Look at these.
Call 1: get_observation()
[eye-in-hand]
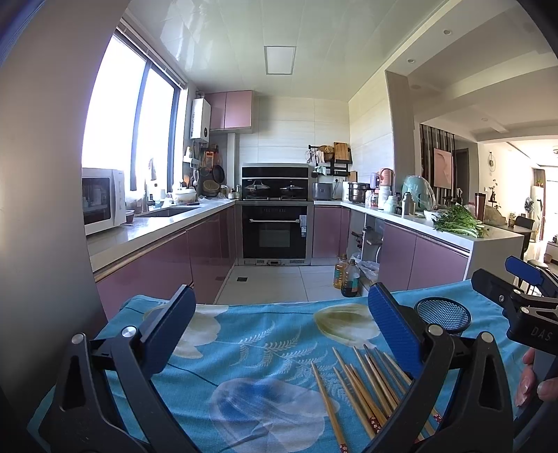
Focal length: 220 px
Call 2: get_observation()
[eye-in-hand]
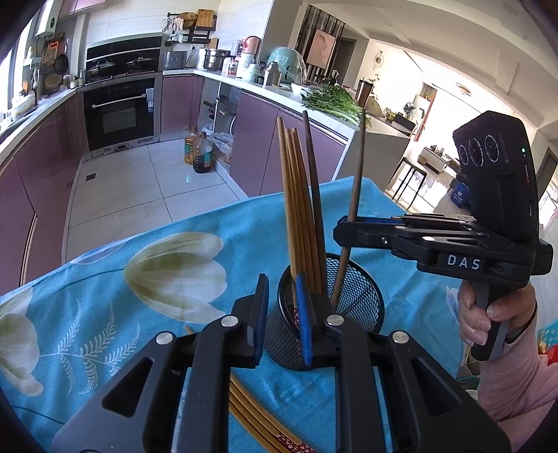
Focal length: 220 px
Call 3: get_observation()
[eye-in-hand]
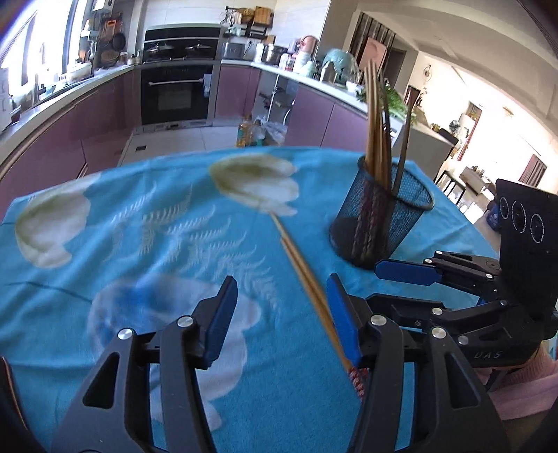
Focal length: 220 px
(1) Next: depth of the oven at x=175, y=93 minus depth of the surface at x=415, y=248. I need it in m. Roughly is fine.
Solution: 1.4
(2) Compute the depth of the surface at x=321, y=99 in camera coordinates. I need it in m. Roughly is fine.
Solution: 1.0
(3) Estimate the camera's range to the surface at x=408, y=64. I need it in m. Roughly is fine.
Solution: 2.8
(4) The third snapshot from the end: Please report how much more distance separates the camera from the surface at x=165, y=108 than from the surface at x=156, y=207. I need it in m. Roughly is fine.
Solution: 0.4
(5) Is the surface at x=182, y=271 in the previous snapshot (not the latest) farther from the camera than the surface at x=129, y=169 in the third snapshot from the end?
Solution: Nope.
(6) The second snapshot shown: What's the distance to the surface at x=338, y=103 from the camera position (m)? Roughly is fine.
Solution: 0.7
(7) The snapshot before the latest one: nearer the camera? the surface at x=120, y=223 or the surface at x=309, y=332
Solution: surface at x=309, y=332
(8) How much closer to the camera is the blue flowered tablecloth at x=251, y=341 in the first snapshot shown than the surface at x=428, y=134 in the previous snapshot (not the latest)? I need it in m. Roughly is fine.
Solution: 4.0
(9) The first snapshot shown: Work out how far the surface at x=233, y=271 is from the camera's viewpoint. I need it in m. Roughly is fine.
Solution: 2.4
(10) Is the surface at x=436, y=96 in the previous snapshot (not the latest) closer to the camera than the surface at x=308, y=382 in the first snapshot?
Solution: Nope.
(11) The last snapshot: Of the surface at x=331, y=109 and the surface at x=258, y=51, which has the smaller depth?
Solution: surface at x=331, y=109
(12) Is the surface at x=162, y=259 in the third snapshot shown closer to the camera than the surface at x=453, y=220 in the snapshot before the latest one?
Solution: Nope.
